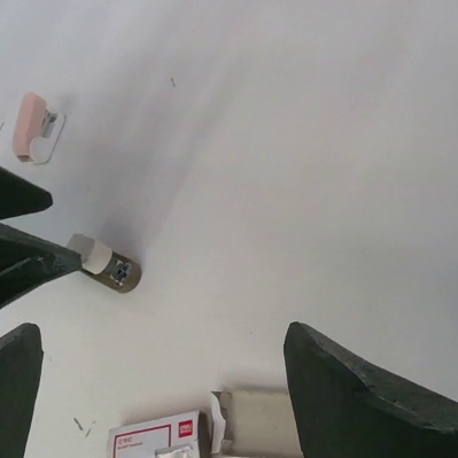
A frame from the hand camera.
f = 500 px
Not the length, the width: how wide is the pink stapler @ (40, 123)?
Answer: about 4.1 cm
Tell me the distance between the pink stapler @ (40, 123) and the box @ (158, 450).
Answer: about 34.3 cm
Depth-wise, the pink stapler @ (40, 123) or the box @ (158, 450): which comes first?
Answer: the box
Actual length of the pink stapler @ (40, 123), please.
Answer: about 6.3 cm
